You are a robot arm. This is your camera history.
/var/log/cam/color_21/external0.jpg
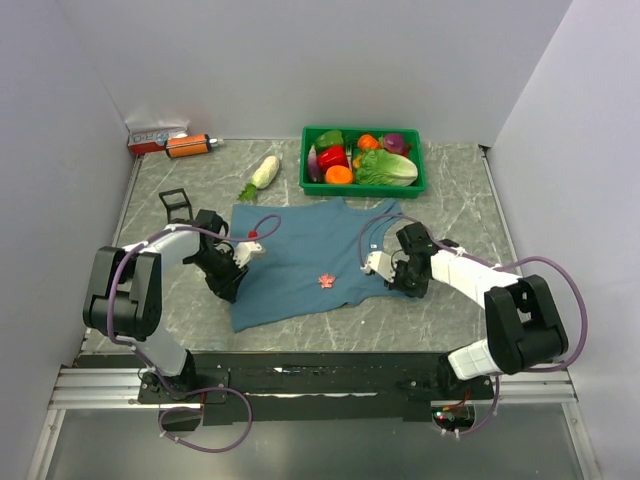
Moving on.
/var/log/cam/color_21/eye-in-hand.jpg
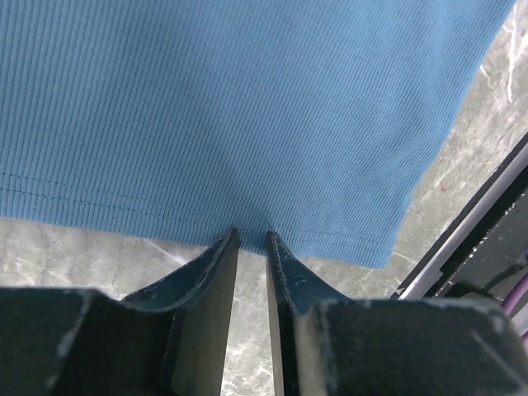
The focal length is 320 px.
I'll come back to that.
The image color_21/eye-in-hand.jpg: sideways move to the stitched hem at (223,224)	1.2 cm left
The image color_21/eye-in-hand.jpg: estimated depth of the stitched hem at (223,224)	14.3 cm
